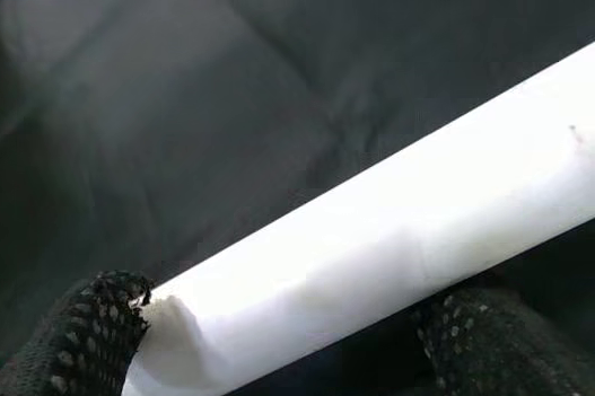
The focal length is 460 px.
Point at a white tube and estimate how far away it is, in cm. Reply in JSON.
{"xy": [500, 181], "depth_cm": 7.5}
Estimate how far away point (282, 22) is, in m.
0.20
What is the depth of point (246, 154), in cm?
18.3
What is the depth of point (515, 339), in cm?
6.8
